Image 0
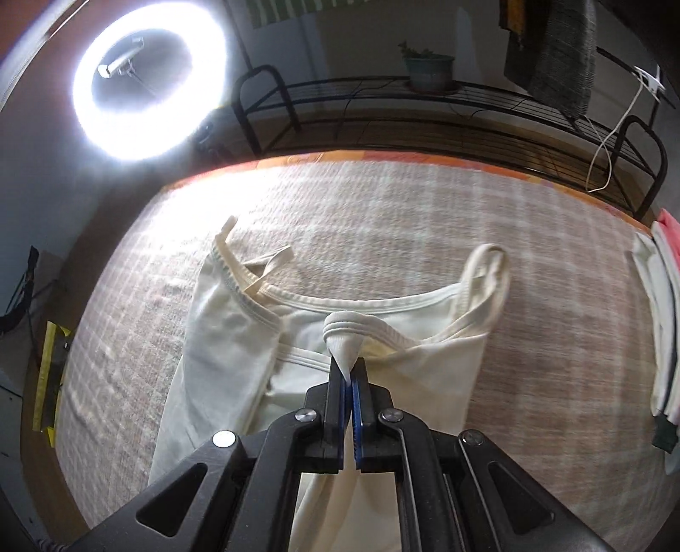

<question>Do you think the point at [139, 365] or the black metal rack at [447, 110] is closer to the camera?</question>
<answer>the point at [139, 365]</answer>
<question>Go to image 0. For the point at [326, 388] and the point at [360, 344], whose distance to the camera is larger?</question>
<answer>the point at [360, 344]</answer>
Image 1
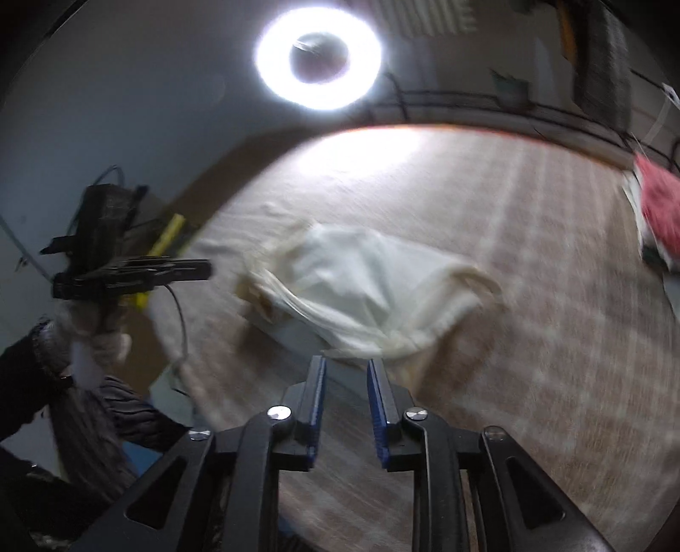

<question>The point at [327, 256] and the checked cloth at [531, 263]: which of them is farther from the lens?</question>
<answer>the point at [327, 256]</answer>
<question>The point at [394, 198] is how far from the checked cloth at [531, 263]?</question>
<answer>approx. 0.197 m</answer>
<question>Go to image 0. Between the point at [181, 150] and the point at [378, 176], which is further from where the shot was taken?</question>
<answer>the point at [181, 150]</answer>
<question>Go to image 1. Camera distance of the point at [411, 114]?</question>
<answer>approx. 1.165 m</answer>
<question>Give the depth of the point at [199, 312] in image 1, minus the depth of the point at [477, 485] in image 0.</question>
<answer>0.299 m</answer>
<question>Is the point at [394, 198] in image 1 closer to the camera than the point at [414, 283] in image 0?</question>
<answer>no</answer>
